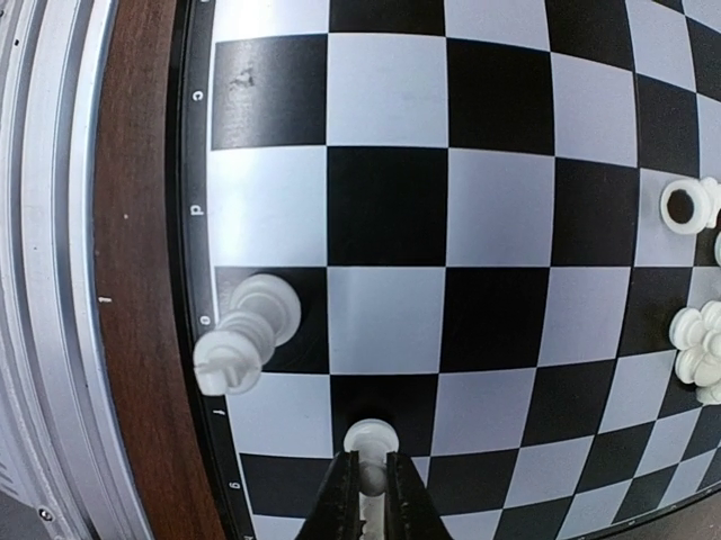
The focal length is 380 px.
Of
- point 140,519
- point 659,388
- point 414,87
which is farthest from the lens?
point 140,519

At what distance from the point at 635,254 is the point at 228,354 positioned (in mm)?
118

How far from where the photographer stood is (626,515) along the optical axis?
12.7 cm

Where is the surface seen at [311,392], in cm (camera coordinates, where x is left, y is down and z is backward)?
(1.6, 3.7, -10.7)

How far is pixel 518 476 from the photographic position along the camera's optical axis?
117mm

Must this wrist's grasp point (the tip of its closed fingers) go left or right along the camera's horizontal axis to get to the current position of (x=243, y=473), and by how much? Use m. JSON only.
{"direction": "left", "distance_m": 0.044}

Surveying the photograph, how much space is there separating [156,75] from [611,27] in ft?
0.491

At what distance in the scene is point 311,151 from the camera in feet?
0.310

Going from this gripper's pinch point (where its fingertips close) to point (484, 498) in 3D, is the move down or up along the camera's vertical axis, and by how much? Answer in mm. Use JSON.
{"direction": "down", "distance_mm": 31}

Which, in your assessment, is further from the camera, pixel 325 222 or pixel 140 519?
pixel 140 519

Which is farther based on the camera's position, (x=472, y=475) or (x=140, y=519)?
(x=140, y=519)

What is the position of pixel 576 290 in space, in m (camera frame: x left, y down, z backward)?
(-0.063, 0.007, -0.103)

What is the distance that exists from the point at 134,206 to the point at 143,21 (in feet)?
0.220

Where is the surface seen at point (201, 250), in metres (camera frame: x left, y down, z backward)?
(0.045, -0.005, -0.099)

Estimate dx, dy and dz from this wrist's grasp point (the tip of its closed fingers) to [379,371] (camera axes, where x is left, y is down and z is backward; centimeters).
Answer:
(-0.2, -2.5, -1.4)

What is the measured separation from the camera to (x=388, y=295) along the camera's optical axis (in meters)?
0.102

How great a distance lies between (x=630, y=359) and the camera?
0.356 ft

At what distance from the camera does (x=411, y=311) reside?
4.05 inches

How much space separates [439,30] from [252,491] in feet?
0.517

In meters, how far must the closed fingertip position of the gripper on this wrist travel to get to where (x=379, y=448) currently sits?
0.007

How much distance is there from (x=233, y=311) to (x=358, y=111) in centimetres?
5.8

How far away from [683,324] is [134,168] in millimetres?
198

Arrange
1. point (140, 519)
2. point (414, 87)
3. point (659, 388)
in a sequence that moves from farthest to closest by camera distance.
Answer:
point (140, 519)
point (659, 388)
point (414, 87)

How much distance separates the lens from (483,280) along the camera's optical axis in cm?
10.2

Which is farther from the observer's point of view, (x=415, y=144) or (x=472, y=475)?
(x=472, y=475)

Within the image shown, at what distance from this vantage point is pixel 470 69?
0.091m

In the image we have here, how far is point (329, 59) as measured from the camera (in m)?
0.090
